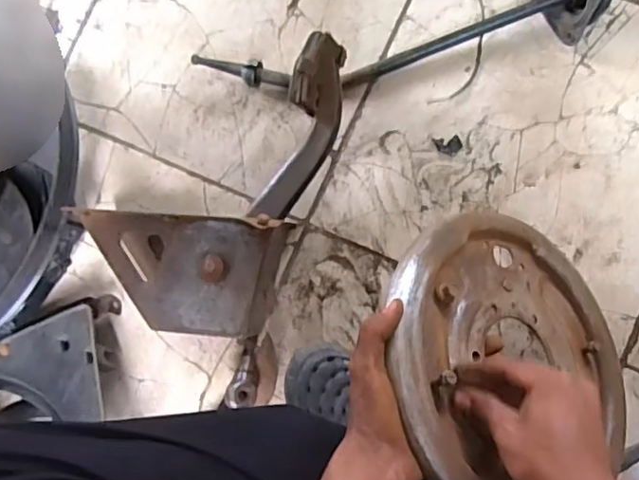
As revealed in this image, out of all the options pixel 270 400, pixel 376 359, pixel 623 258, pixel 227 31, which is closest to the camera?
pixel 376 359

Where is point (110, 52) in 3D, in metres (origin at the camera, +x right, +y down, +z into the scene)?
(-0.259, -0.236, 0.805)

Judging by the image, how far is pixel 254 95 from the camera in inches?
29.57

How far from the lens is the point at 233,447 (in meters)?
0.491

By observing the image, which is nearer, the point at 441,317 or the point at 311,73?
the point at 441,317

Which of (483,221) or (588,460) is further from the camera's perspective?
(483,221)

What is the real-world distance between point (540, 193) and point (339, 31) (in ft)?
1.037

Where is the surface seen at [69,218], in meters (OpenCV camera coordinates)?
(-0.273, -0.021, 0.702)

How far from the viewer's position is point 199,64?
29.66 inches

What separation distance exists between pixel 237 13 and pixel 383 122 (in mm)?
235

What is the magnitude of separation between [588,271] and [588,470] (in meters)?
0.303

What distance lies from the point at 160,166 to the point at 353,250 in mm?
269

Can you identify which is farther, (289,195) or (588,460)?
(289,195)

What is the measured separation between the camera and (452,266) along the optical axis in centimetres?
51.6

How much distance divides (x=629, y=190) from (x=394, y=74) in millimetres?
309

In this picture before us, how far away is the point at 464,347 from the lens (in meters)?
0.490

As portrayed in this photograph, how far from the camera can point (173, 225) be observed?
66.2cm

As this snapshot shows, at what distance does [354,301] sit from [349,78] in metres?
0.269

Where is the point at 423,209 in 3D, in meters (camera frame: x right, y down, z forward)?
(0.125, -0.036, 0.678)

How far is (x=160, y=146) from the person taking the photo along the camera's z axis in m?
0.775

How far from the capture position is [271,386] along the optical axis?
692mm

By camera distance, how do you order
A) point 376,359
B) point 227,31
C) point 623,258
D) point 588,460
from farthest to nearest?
point 227,31
point 623,258
point 376,359
point 588,460

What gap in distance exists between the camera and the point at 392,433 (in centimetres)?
41.6
